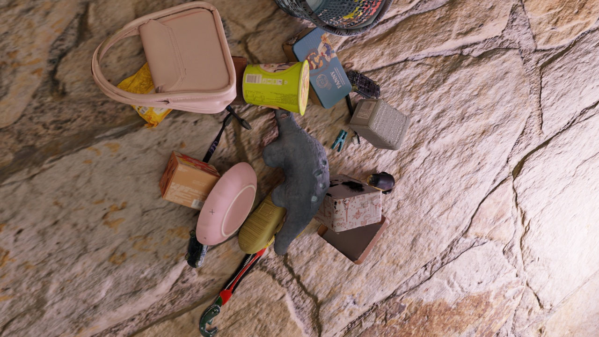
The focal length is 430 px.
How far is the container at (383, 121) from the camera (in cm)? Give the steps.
Edge pixels: (355, 108), (403, 140)
Actual size ≈ 14.0 cm
Size in the image = √((403 − 355)² + (140 − 108)²) = 58 px
Distance = focal length × actual size ÷ size in the image = 430 × 14.0 ÷ 58 = 103.8 cm
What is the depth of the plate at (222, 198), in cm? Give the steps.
Edge pixels: (250, 164), (202, 244)
Actual size ≈ 19.3 cm
Size in the image = √((250 − 202)² + (244 − 164)²) = 93 px
Distance = focal length × actual size ÷ size in the image = 430 × 19.3 ÷ 93 = 89.2 cm
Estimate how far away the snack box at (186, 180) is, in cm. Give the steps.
Edge pixels: (163, 172), (210, 191)
Actual size ≈ 10.2 cm
Size in the image = √((210 − 163)² + (191 − 172)²) = 51 px
Distance = focal length × actual size ÷ size in the image = 430 × 10.2 ÷ 51 = 86.0 cm
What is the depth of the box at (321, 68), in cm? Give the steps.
Edge pixels: (299, 32), (338, 101)
Actual size ≈ 17.7 cm
Size in the image = √((338 − 299)² + (101 − 32)²) = 79 px
Distance = focal length × actual size ÷ size in the image = 430 × 17.7 ÷ 79 = 96.3 cm
